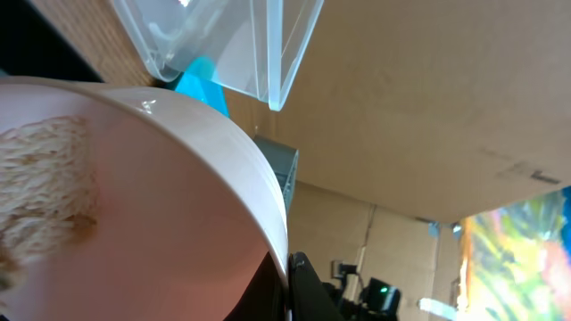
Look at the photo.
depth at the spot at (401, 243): 127 centimetres
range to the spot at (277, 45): 16 centimetres
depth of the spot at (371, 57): 57 centimetres
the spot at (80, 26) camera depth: 15 centimetres
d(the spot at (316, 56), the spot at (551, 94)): 44 centimetres
